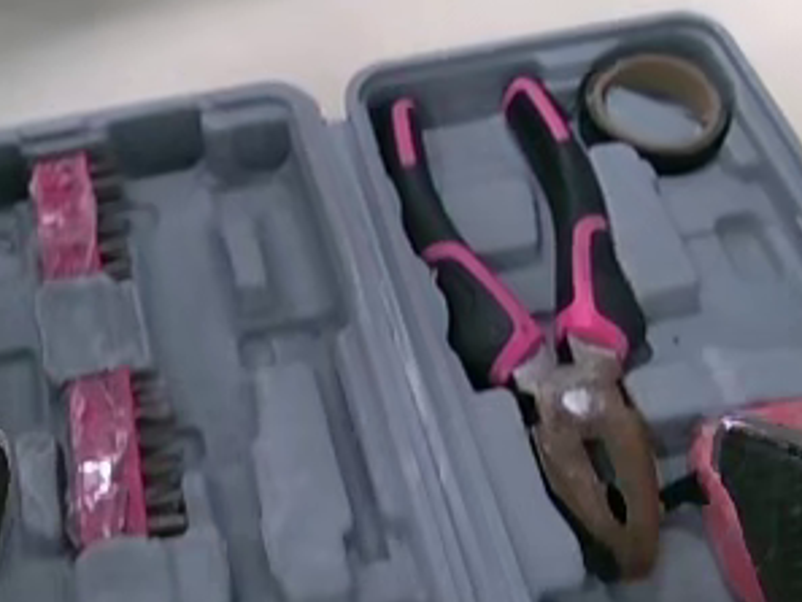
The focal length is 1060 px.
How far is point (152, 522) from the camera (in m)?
0.253
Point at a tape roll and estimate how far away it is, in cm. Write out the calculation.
Position in the image: (657, 98)
Edges: (591, 71), (726, 131)
Apparent size = √((726 - 591)² + (131 - 71)²) = 148 px
Physical size ≈ 4.3 cm
Depth = focal length × physical size / apparent size = 1060 × 4.3 / 148 = 30.8 cm
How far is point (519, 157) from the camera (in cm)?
31.3
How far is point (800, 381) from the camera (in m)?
0.259
